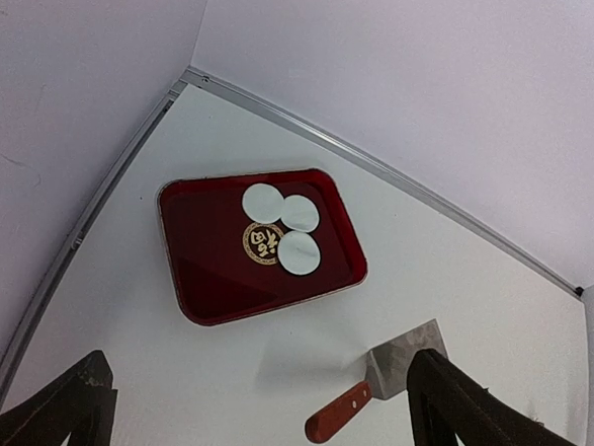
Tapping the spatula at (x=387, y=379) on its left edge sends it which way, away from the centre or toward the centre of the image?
Away from the centre
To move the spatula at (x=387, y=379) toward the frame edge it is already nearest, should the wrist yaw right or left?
Left
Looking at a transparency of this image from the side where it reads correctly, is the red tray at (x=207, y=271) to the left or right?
Left
